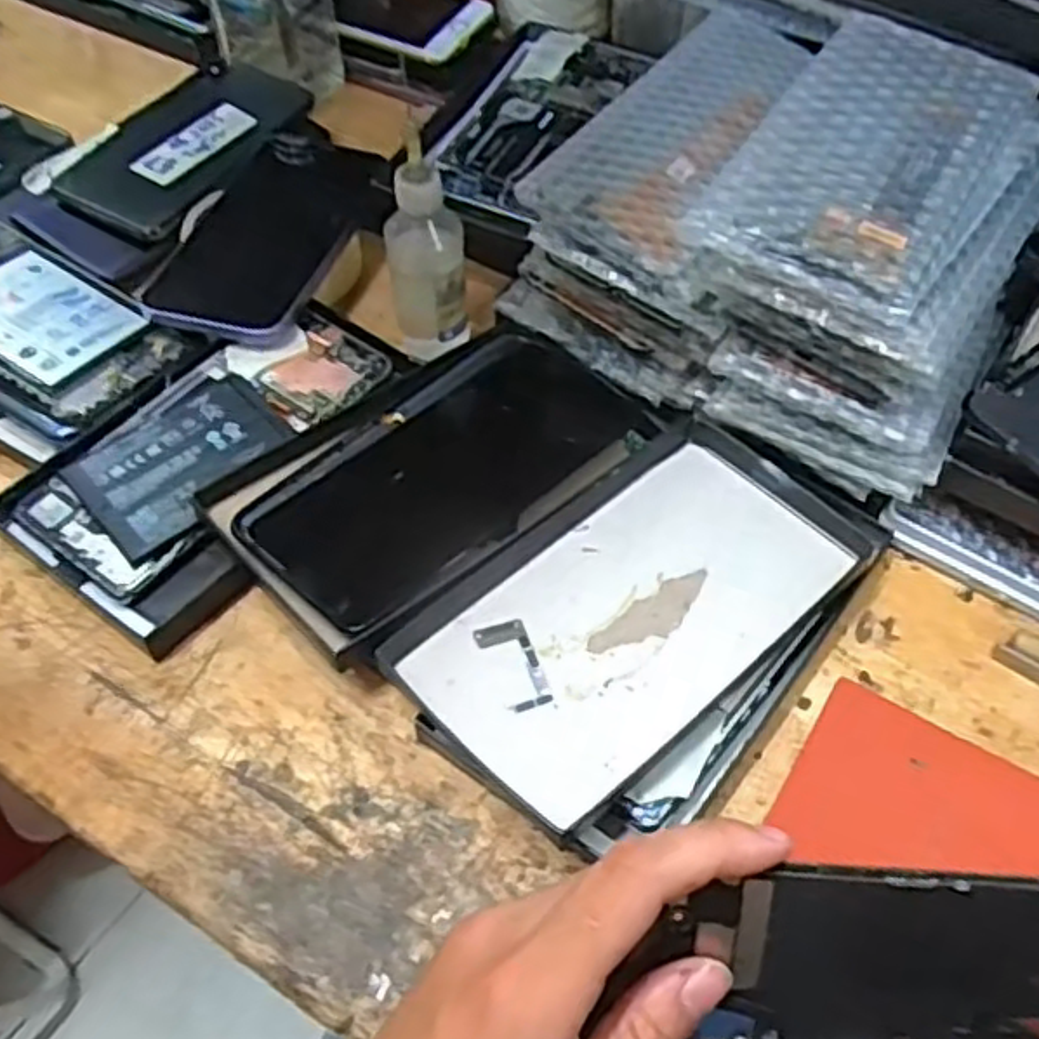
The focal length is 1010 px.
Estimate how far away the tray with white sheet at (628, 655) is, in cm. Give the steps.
Opposite edges: (465, 763), (778, 469)
True span ≈ 16.4 cm
Span in the image = √((778 - 465)² + (763 - 469)²) = 429 px
Distance from the camera = focal length · true span / span in the image = 1010 · 16.4 / 429 = 38.6 cm
